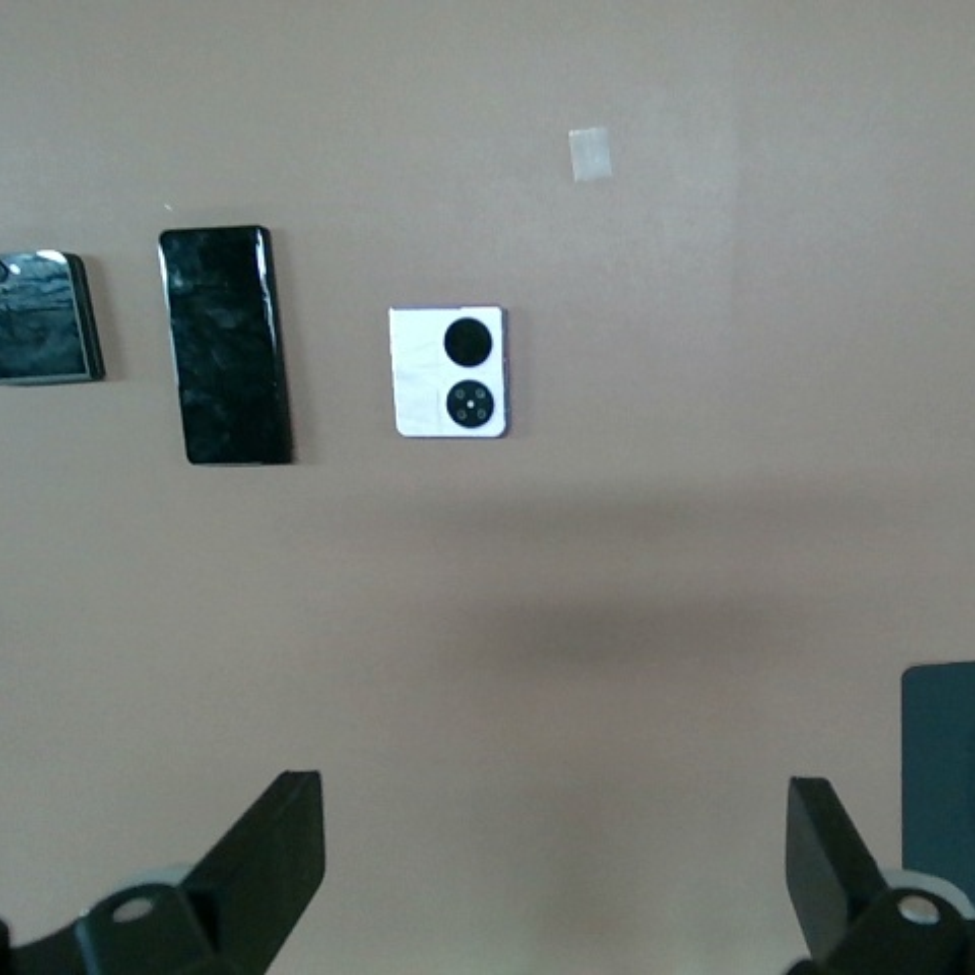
If the small squarish black phone @ column 33, row 321 were pushed directly away from the pale lilac-white squarish phone @ column 447, row 372, would it move to the left or right in the image? -> left
Would turning the camera left swing it away from or toward the small squarish black phone @ column 33, row 321? -> toward
Tap the long black phone @ column 226, row 342 on its left side, camera view. Does the long black phone @ column 226, row 342 end up closer or farther, relative to the pale lilac-white squarish phone @ column 447, row 372? -> closer
